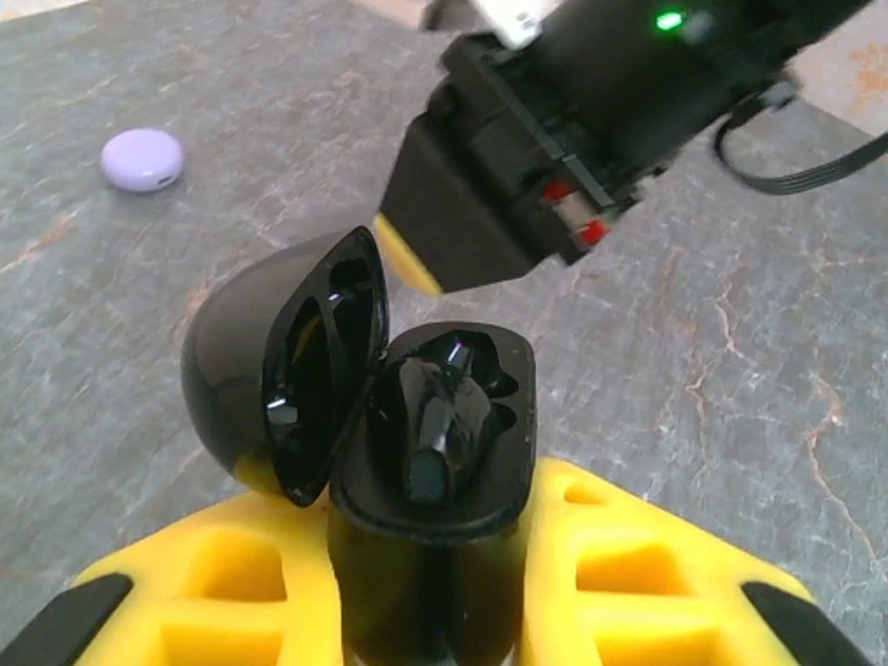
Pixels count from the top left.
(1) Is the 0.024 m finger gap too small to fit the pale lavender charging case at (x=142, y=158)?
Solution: Yes.
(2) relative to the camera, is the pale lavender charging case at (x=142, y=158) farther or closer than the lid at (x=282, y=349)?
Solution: Farther.
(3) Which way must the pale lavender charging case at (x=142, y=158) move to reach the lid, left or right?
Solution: Right.
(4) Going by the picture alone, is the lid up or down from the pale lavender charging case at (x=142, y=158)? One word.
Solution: Down.
